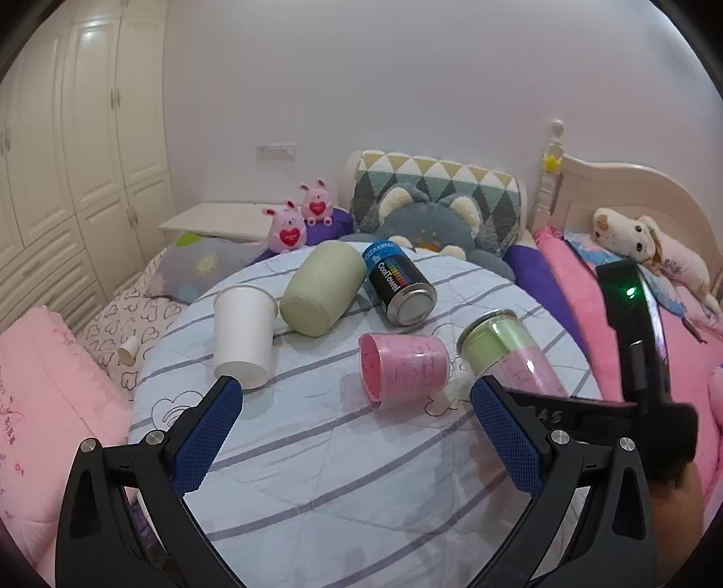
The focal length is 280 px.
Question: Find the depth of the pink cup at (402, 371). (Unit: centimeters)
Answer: Roughly 21.5 centimeters.

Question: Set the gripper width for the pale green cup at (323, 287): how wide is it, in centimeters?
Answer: I'd say 7.2 centimeters.

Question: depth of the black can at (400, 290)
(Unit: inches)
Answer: Roughly 11.8 inches from the viewpoint.

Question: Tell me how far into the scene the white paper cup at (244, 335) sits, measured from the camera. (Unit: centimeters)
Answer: It's about 23.7 centimeters away.

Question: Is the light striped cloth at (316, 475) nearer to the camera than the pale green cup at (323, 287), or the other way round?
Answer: It's the light striped cloth.

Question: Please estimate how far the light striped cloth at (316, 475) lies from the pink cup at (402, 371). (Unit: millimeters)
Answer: About 110 millimeters.

